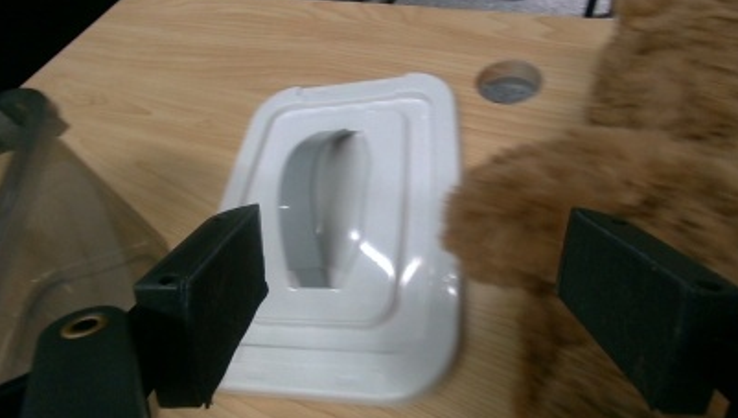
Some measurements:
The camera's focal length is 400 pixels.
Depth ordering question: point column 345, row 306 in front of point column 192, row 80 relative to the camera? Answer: Yes.
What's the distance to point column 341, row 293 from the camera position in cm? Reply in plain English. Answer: Seen from the camera, point column 341, row 293 lies at a depth of 24.3cm.
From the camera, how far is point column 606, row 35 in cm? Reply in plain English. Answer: Point column 606, row 35 lies at roughly 30.8cm from the camera.
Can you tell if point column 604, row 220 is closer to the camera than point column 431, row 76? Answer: Yes.
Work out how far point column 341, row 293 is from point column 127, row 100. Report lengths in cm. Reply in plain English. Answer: The straight-line distance between point column 341, row 293 and point column 127, row 100 is 33.4cm.
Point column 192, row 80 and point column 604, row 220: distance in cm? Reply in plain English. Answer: Point column 192, row 80 and point column 604, row 220 sit about 41.9cm from each other.
